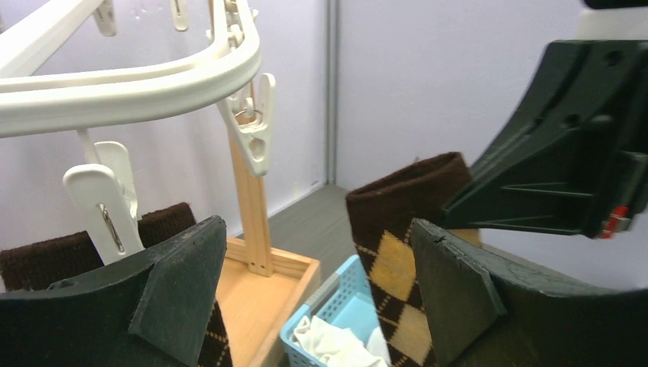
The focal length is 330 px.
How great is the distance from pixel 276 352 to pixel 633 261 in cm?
65.2

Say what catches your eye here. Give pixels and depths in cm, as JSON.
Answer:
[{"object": "free clip", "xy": [256, 126], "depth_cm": 16.9}]

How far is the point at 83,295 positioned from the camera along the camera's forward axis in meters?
0.061

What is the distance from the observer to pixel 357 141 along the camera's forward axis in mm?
904

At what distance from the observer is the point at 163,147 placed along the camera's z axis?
59.5cm

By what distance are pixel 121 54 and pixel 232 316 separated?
17.91 inches

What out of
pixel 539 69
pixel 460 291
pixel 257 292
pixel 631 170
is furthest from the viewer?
pixel 257 292

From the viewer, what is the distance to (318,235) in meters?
0.765

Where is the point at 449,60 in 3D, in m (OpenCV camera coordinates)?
(0.261, -0.260, 0.680)

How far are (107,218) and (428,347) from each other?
0.639 ft

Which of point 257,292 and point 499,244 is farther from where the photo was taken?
point 499,244

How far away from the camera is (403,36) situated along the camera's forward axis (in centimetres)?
72.6

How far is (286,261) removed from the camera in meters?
0.624

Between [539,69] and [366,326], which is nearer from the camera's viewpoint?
[539,69]

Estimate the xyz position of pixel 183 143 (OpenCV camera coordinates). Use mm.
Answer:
(-265, -80, 623)

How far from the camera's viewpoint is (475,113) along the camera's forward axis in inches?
26.81

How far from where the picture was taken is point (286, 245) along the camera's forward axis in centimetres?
73.4

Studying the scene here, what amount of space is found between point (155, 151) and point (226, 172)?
0.534 ft
